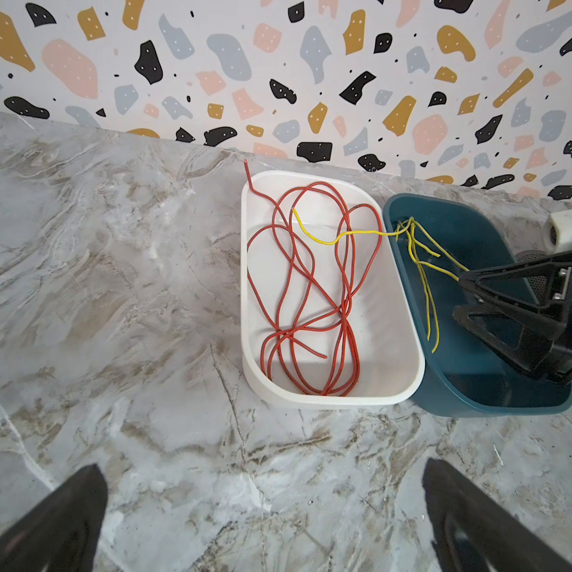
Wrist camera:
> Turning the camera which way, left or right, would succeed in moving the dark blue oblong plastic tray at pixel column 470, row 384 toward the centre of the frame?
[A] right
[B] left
A
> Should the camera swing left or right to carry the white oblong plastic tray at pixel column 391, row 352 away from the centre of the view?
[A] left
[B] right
A
